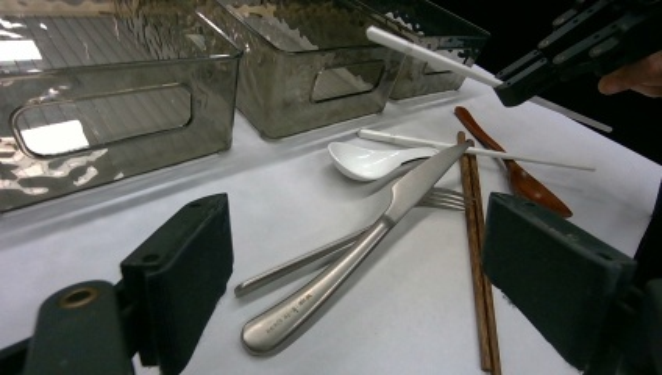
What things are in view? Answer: There are a knife, a fork, a white spoon, a brown spoon, brown chopsticks, white sticks, tinted clear bins and dark grippers.
In terms of distance from the camera, does the fork at <437, 197> exceed the spot at <423, 25>? (Y/N) Answer: N
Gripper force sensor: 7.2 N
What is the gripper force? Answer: The gripper force is 7.2 N.
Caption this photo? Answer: Robot grippers at work over a white surface scattered with utensils beside clear bins.
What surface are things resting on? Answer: They are resting on a smooth white surface.
